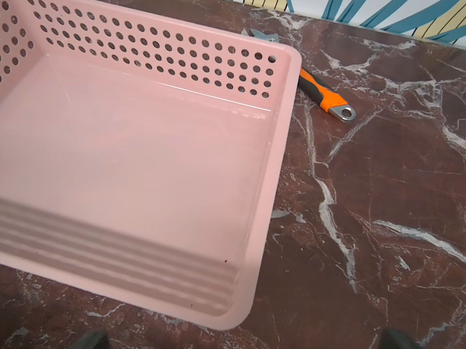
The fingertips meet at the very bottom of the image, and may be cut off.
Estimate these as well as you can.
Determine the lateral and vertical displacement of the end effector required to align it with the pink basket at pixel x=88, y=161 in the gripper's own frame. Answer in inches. left: 6.6 inches, down: 1.2 inches
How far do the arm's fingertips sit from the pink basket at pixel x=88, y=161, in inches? approx 10.9 inches
